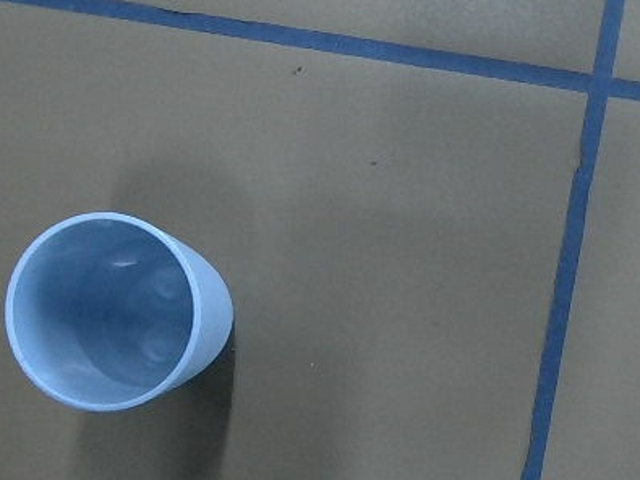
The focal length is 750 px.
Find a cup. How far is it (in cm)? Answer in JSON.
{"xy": [106, 317], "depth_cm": 37.0}
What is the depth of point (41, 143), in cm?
40.5
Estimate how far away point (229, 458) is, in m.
0.395
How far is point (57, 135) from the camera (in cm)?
40.5
